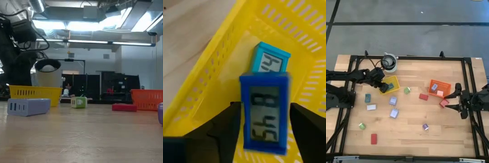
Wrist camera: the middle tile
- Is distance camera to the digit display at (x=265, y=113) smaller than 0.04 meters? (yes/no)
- no
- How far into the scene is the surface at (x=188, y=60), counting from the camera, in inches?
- 5.3 inches
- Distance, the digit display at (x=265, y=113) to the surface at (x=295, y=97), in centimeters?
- 7.1 centimeters
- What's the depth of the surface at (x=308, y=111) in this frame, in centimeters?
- 8.7 centimeters
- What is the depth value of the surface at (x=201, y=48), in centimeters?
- 14.0 centimeters
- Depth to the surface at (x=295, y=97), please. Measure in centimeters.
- 16.2 centimeters
